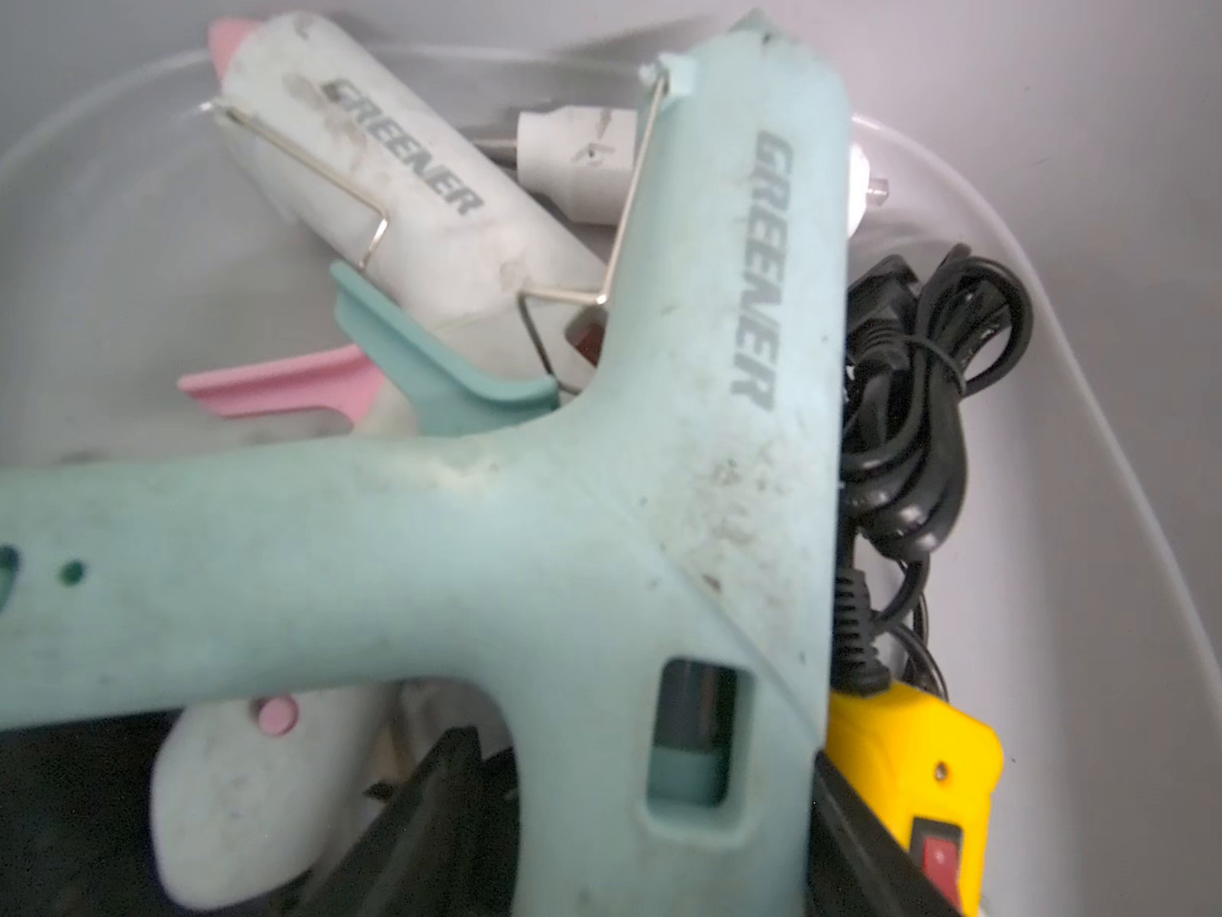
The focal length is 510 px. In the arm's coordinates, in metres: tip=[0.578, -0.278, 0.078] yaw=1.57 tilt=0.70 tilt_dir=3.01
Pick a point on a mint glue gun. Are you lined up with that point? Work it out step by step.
Mint glue gun: at (604, 515)
Going straight down, the gripper lands at: (622, 747)
Error right in the picture ≈ -0.006 m
Error up in the picture ≈ 0.036 m
Picture right, in the arm's axes = (cos(yaw), sin(yaw)) = (cos(1.57), sin(1.57)) = (0.001, 1.000)
Picture up, in the arm's axes = (-sin(yaw), cos(yaw)) = (-1.000, 0.001)
Move = error right * picture right + error up * picture up = -0.006 * (0.001, 1.000) + 0.036 * (-1.000, 0.001) = (-0.036, -0.006) m
New position = tip + move = (0.578, -0.278) + (-0.036, -0.006) = (0.542, -0.284) m
Distance to move = sqrt((-0.036)^2 + (-0.006)^2) = 0.036 m
Lined up (within 0.02 m)? 0.036 >= 0.02, so no
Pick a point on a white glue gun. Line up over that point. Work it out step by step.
White glue gun: at (399, 184)
Going straight down, the gripper lands at: (622, 747)
Error right in the picture ≈ -0.050 m
Error up in the picture ≈ 0.111 m
Picture right, in the arm's axes = (cos(yaw), sin(yaw)) = (cos(1.57), sin(1.57)) = (0.001, 1.000)
Picture up, in the arm's axes = (-sin(yaw), cos(yaw)) = (-1.000, 0.001)
Move = error right * picture right + error up * picture up = -0.050 * (0.001, 1.000) + 0.111 * (-1.000, 0.001) = (-0.111, -0.050) m
New position = tip + move = (0.578, -0.278) + (-0.111, -0.050) = (0.467, -0.328) m
Distance to move = sqrt((-0.111)^2 + (-0.050)^2) = 0.122 m
Lined up before moving (within 0.02 m)? 0.122 >= 0.02, so no
